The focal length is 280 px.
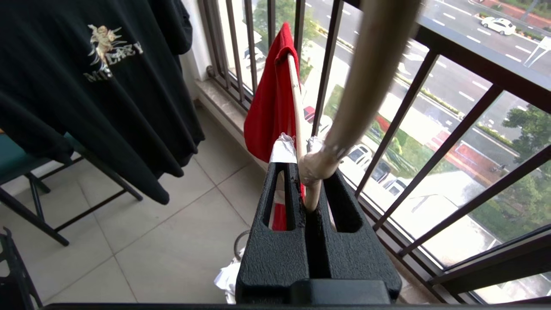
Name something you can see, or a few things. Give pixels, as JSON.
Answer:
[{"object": "hanger", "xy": [297, 112]}, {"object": "garment", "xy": [269, 108]}]

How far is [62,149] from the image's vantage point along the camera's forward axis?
1.905 feet

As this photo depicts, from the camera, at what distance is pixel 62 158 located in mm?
597

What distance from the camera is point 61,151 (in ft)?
1.91
